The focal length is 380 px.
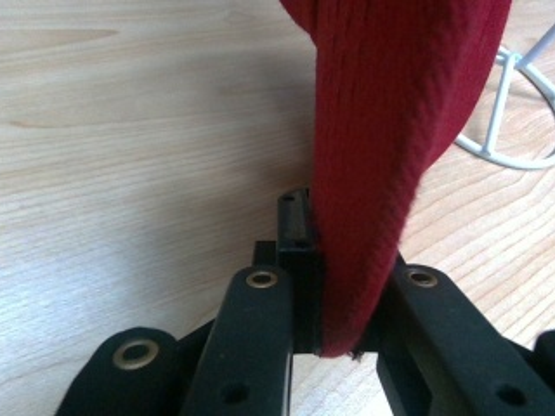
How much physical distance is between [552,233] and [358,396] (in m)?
0.150

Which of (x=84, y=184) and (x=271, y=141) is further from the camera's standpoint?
(x=271, y=141)

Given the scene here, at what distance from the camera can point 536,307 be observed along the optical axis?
171 millimetres

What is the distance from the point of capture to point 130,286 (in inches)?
5.14

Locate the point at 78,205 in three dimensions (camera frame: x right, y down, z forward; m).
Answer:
(-0.074, -0.001, 0.141)

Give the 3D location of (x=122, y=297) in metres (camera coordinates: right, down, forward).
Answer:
(-0.053, 0.030, 0.128)

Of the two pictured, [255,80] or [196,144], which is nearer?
[196,144]

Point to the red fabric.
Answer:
[389, 139]

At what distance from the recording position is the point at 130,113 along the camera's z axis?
170mm

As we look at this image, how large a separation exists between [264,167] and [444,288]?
0.375ft

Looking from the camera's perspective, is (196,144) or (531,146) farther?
(531,146)

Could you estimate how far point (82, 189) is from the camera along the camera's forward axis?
14.5 cm

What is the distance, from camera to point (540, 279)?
18.1cm

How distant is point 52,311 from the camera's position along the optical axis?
0.121 metres

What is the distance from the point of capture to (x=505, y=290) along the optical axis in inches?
6.76

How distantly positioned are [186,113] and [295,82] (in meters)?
0.068

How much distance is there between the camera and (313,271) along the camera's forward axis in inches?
3.25

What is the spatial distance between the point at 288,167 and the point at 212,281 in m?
0.067
